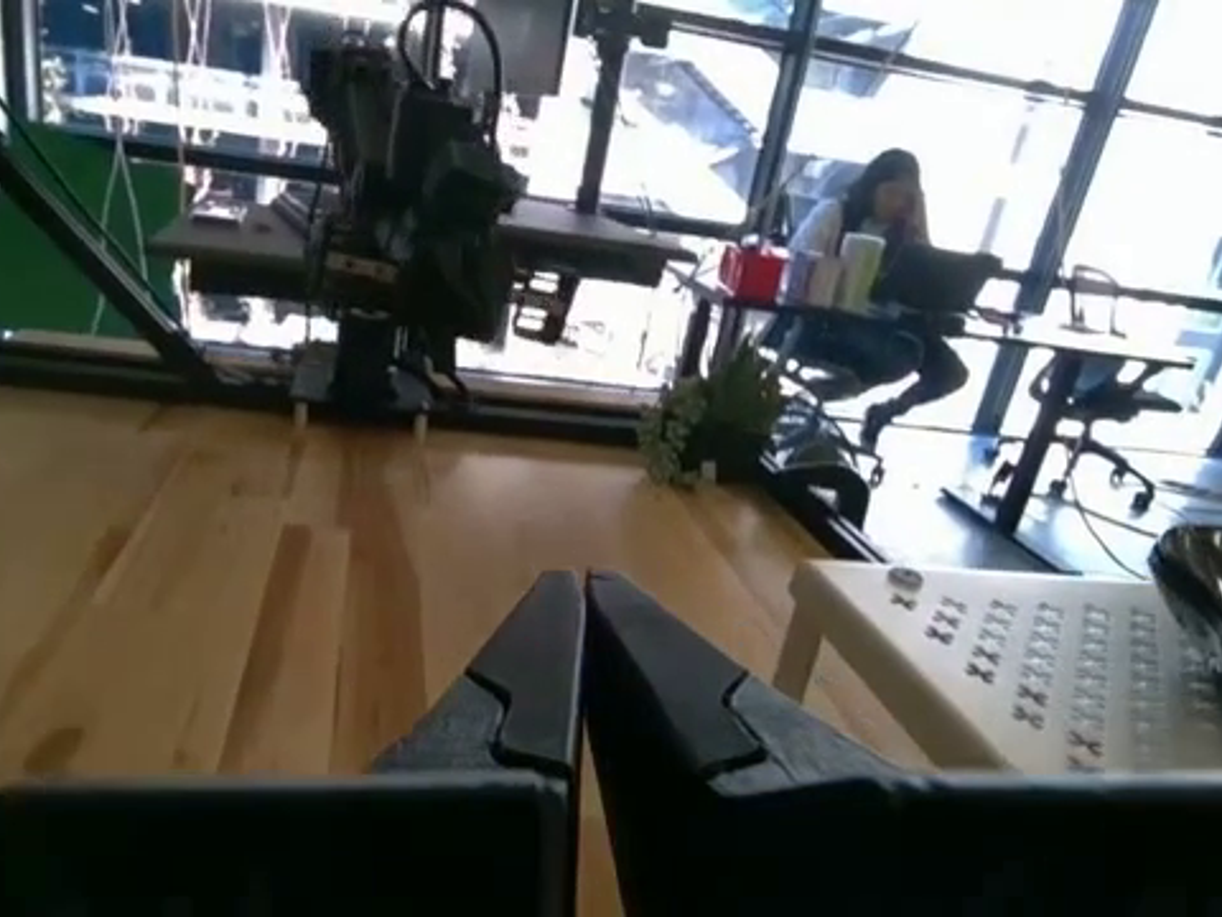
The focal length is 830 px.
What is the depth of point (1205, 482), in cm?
412.9
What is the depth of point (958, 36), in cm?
354.8
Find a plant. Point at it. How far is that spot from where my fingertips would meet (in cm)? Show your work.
Where the fingertips would meet: pixel (589, 601), depth ~ 10.9 cm
Plant: pixel (711, 421), depth ~ 72.0 cm
Ahead = object depth - fingertip depth = 72.0 - 10.9 = 61.1 cm
Right of the fingertips ~ 16.6 cm
Down from the fingertips ~ -5.3 cm
Total distance = sqrt(ahead**2 + right**2 + down**2) = sqrt(61.1**2 + 16.6**2 + (-5.3)**2) = 63.5 cm
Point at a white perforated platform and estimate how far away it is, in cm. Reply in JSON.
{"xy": [1034, 671], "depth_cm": 20.6}
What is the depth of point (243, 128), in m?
3.303
